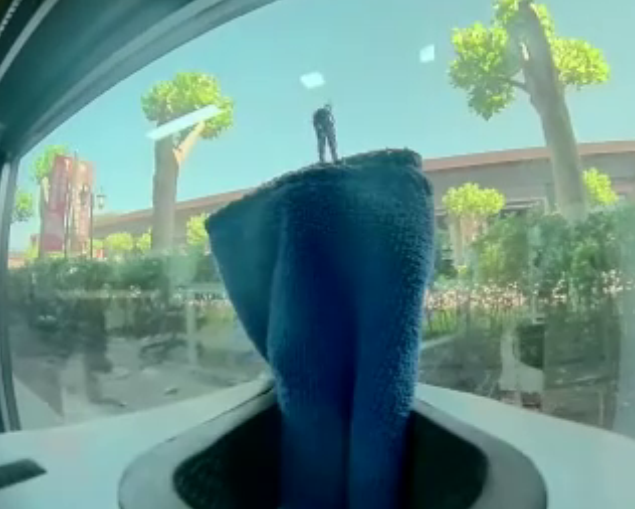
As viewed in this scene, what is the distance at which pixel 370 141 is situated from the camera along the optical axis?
198 mm

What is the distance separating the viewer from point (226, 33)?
0.728ft

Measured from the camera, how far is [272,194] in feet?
0.28

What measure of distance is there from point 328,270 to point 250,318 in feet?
0.11

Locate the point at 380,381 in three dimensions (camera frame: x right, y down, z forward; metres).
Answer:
(0.015, 0.031, 0.069)

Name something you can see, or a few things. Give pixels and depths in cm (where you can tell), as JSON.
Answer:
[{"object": "blue cloth", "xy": [334, 332], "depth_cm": 7.4}, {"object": "window glass", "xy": [579, 131]}]

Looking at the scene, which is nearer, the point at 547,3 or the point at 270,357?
the point at 270,357

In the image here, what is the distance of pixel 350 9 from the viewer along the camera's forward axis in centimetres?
18.6

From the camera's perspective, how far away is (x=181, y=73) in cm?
24.7

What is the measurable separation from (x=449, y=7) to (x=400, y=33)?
0.133 feet

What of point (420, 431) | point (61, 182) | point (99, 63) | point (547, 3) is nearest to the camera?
point (420, 431)

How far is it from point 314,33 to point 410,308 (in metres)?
0.23

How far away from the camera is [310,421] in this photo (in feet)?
0.24

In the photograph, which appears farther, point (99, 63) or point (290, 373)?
point (99, 63)

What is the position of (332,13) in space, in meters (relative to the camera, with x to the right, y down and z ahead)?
(0.009, -0.184, 0.191)

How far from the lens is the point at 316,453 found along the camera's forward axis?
0.07m

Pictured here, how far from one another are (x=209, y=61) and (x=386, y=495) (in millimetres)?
311

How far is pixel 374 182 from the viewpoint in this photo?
7.6 centimetres
